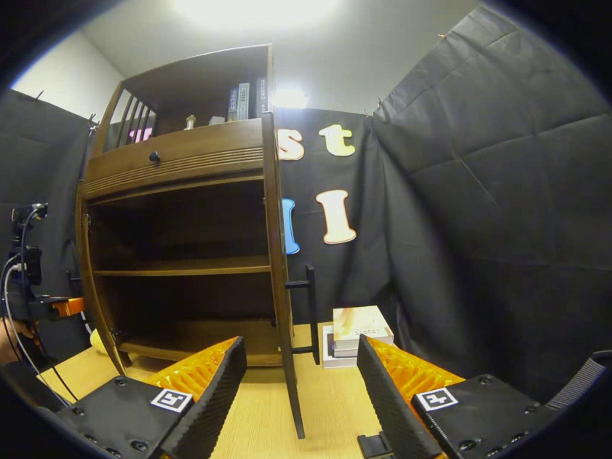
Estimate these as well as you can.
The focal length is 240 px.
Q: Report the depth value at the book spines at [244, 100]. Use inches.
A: 4.8 in.
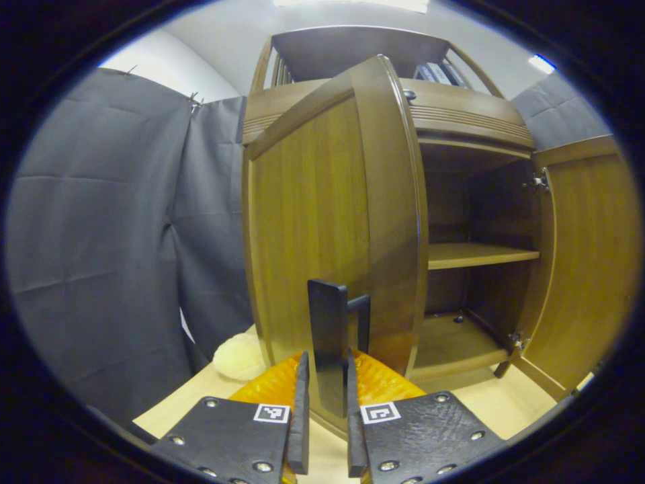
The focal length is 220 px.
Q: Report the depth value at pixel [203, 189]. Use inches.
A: 14.2 in.
